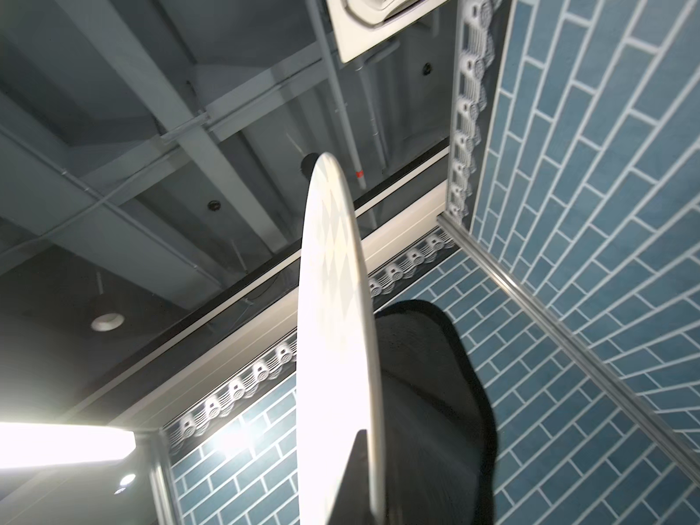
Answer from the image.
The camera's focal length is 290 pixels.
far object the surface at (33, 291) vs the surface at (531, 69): the surface at (33, 291)
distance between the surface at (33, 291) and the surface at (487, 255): 96.1 inches
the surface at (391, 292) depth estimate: 32.1 inches
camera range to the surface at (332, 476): 4.9 inches
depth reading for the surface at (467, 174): 27.0 inches
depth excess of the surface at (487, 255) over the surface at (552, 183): 11.9 inches
